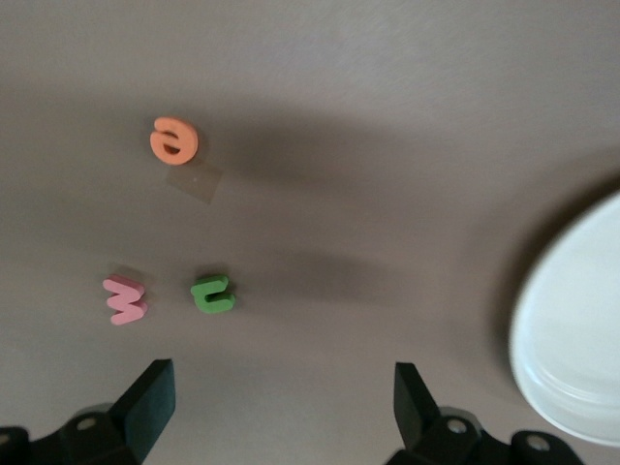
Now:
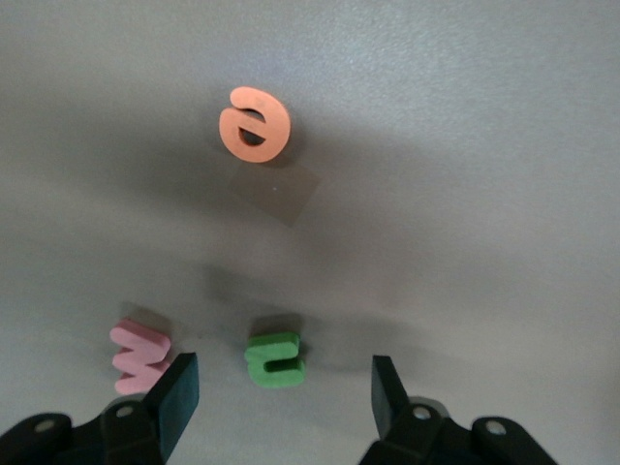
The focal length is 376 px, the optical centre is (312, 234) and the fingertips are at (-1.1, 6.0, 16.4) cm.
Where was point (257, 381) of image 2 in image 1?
[201, 308]
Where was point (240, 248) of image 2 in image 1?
[179, 221]
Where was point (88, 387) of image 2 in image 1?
[91, 321]
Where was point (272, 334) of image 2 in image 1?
[209, 276]
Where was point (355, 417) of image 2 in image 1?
[277, 330]
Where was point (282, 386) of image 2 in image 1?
[219, 311]
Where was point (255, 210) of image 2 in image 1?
[184, 195]
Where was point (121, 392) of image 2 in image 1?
[115, 323]
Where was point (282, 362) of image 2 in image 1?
[216, 294]
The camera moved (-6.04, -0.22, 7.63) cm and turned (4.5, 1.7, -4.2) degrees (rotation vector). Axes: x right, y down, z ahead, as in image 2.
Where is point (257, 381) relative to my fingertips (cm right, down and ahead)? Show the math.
In image 1: (201, 308)
Lens distortion: small
Corrected for the turn = (201, 308) rotated by (-4.5, -1.7, 4.2) degrees = (180, 331)
Parallax in x = 180 - 257 = -77 px
Pixels from centre = 180 - 312 = -132 px
Depth = (focal length * move right - pixels from centre * move ahead) / parallax = (376 * (-6.04) - (-132) * 7.63) / (-77) = (-2271.04 - (-1007.16)) / (-77) = -1263.88 / (-77) = 16.4 cm
Right of the camera = (x - centre x) * depth / focal length = (257 - 312) * 16.4 / 376 = -2.4 cm
Down from the camera = (y - centre y) * depth / focal length = (381 - 234) * 16.4 / 376 = 6.4 cm
From the fingertips = (right, down, depth) - fingertips = (-2.4, 6.4, 16.4) - (-1.1, 6.0, 16.4) = (-1.3, 0.4, 0.0) cm
Between the fingers? yes
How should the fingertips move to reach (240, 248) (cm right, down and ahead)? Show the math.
In image 1: (179, 221)
Lens distortion: small
Corrected for the turn = (179, 221) rotated by (-4.5, -1.7, 4.2) degrees = (167, 240)
Parallax in x = 167 - 240 = -73 px
Pixels from centre = 167 - 312 = -145 px
Depth = (focal length * move right - pixels from centre * move ahead) / parallax = (376 * (-6.04) - (-145) * 7.63) / (-73) = (-2271.04 - (-1106.35)) / (-73) = -1164.69 / (-73) = 16.0 cm
Right of the camera = (x - centre x) * depth / focal length = (240 - 312) * 16.0 / 376 = -3.1 cm
Down from the camera = (y - centre y) * depth / focal length = (248 - 234) * 16.0 / 376 = 0.6 cm
From the fingertips = (right, down, depth) - fingertips = (-3.1, 0.6, 16.0) - (-1.1, 6.0, 16.4) = (-2.0, -5.4, -0.4) cm
Between the fingers? no
